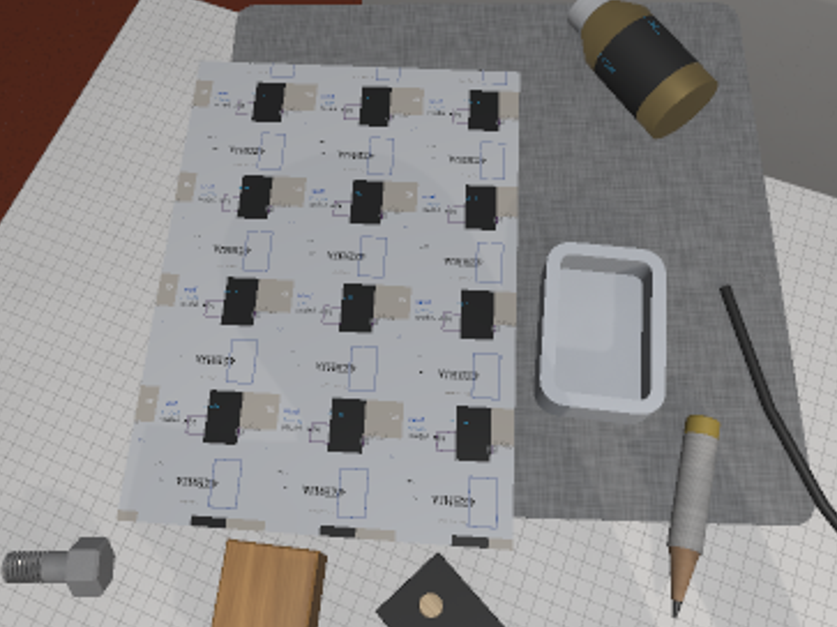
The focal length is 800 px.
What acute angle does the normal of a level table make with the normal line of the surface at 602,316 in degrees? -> 0
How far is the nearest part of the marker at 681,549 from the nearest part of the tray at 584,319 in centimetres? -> 1.6
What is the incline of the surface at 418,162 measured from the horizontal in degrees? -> 0
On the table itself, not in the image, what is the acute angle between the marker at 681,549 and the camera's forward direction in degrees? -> 13
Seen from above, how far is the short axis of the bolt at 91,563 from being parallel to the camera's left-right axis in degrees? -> 87
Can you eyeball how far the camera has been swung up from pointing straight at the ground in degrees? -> 20
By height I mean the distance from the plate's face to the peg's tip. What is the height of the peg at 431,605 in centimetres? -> 4.0
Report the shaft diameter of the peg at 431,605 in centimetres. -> 1.0
